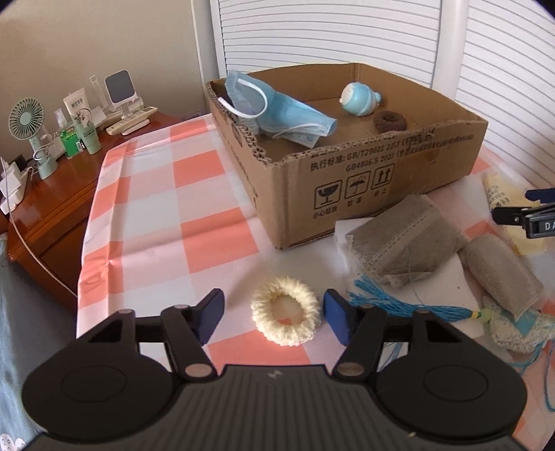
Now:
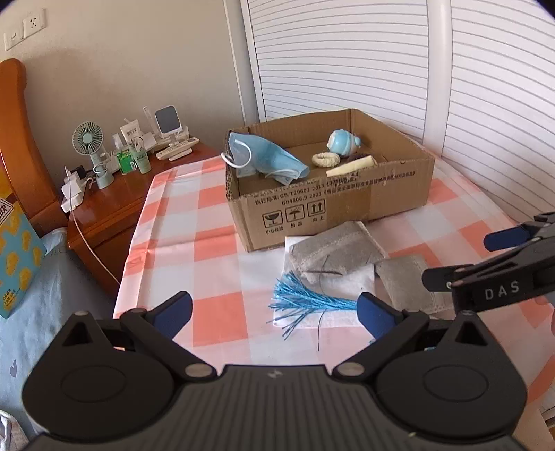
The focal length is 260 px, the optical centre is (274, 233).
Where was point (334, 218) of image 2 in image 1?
[395, 190]
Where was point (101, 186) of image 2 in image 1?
[43, 176]
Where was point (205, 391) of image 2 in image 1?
on the gripper
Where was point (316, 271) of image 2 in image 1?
[403, 270]
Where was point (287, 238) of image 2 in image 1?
[338, 224]
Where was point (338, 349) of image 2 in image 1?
hidden
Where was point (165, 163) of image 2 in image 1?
[118, 139]
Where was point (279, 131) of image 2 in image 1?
[273, 84]
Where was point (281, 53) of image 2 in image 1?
[251, 12]
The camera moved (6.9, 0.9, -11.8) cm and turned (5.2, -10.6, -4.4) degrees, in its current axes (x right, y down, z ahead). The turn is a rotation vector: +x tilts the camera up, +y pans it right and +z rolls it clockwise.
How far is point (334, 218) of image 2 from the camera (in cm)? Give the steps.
In image 1: (395, 190)
Lens distortion: too large to triangulate
Depth by eye ~ 29.4 cm
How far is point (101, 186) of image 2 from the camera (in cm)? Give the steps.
In image 1: (43, 176)
Lens distortion: too large to triangulate
Depth by eye ~ 65.7 cm
